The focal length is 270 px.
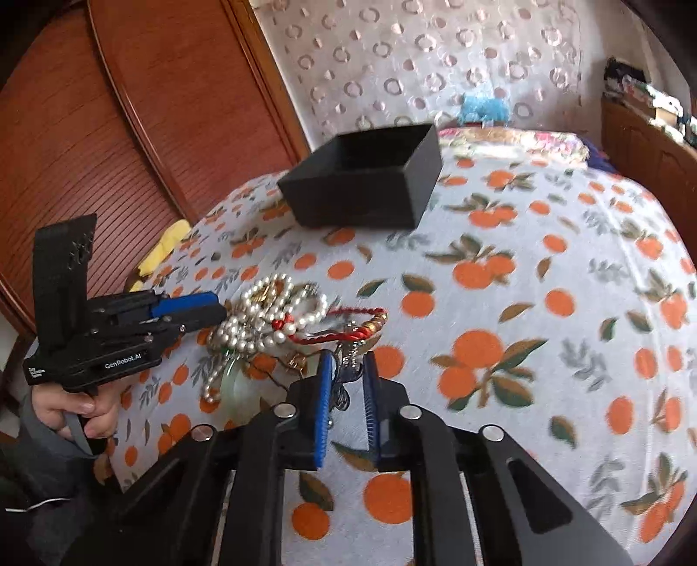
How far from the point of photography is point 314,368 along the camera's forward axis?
0.517 feet

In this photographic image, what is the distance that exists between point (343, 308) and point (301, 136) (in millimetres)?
2411

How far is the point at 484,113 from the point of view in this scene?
4.519ft

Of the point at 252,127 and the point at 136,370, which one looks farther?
the point at 252,127

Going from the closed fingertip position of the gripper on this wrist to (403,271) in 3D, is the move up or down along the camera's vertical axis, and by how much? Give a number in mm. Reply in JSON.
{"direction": "up", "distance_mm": 52}

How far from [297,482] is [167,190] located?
1.00 meters

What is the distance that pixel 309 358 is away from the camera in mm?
163

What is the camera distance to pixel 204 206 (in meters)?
0.91

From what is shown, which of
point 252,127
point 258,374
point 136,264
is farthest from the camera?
point 252,127

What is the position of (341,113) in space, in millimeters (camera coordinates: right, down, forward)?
(-47, -1490, 1864)

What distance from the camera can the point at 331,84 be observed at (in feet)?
5.49

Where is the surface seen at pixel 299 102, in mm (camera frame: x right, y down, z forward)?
(-408, -1657, 1871)

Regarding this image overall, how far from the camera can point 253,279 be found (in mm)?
241

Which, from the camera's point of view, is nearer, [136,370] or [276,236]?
[136,370]

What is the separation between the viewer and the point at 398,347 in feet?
0.49

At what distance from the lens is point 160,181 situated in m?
0.74

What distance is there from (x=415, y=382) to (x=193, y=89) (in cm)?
123.0

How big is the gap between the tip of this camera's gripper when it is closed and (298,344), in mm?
53

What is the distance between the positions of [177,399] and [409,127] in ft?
1.14

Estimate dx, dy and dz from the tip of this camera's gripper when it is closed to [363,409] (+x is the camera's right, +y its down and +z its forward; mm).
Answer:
(8, 25, 3)

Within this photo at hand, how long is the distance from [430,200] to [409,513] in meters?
0.24

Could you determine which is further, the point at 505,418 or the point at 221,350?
the point at 221,350

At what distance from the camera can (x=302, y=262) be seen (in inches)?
9.14

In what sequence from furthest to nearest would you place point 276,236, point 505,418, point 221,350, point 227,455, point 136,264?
point 136,264, point 276,236, point 221,350, point 505,418, point 227,455

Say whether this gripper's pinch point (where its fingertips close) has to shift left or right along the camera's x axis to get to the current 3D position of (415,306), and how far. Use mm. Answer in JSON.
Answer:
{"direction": "right", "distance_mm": 42}

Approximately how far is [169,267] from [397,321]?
1.190 ft

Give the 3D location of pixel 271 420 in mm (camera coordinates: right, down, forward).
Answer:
(-23, 39, 73)
